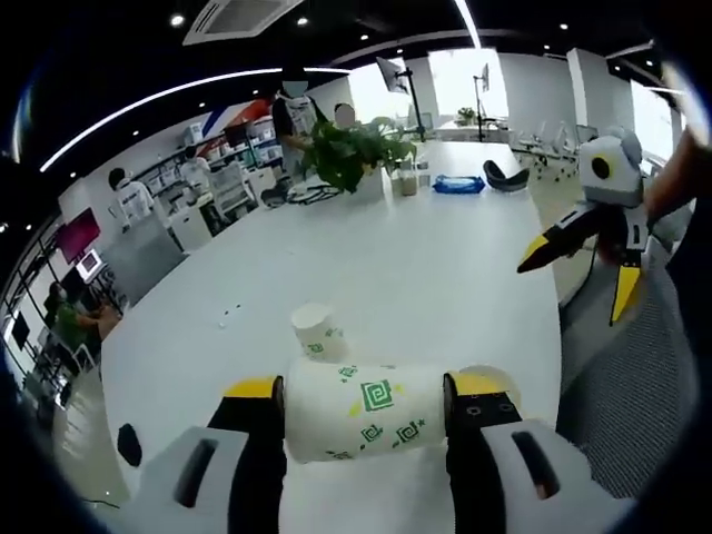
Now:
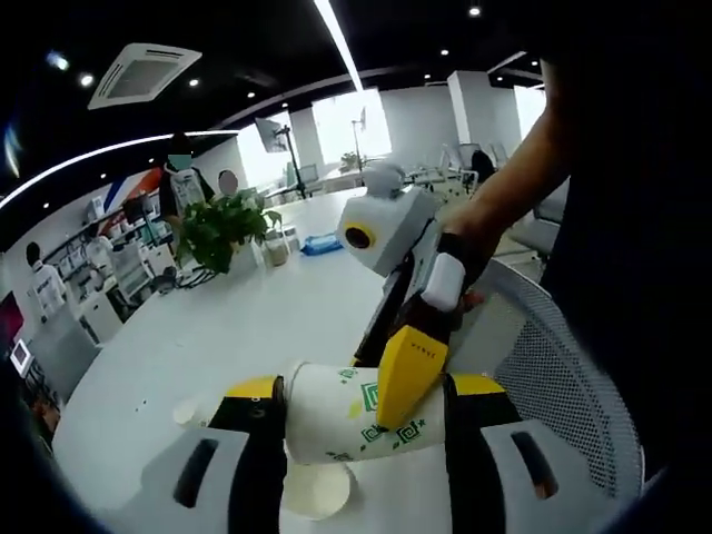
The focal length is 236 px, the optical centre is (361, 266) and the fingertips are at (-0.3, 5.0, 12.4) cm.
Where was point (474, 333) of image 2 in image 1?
[596, 305]
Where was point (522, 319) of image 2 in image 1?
[644, 298]
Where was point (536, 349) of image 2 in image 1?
[651, 331]
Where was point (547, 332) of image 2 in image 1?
[663, 314]
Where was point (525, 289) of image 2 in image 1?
[655, 269]
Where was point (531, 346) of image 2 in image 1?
[646, 327]
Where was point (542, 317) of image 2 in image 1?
[662, 299]
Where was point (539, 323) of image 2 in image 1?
[661, 303]
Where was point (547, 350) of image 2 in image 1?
[659, 332]
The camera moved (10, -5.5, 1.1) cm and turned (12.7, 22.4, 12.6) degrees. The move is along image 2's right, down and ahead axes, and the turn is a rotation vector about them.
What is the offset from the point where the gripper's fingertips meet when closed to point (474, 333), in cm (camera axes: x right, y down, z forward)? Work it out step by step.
Match in image 1: (596, 305)
Lens distortion: too large to triangulate
Depth ≈ 29.4 cm
Right of the camera ≈ 15.9 cm
Down from the camera ≈ 9.3 cm
From the fingertips = (right, down, depth) − fingertips = (15.9, 9.3, 29.4) − (-0.3, 5.0, 12.4) = (16.2, 4.3, 17.0) cm
If I closed now, would that point be between the fingertips? no
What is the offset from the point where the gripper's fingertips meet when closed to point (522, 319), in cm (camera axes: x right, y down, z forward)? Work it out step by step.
Match in image 1: (644, 298)
Lens distortion: too large to triangulate
Depth ≈ 21.6 cm
Right of the camera ≈ 18.2 cm
Down from the camera ≈ 6.0 cm
From the fingertips = (right, down, depth) − fingertips = (18.2, 6.0, 21.6) − (-0.3, 5.0, 12.4) = (18.5, 1.0, 9.2) cm
If I closed now, would that point be between the fingertips? no
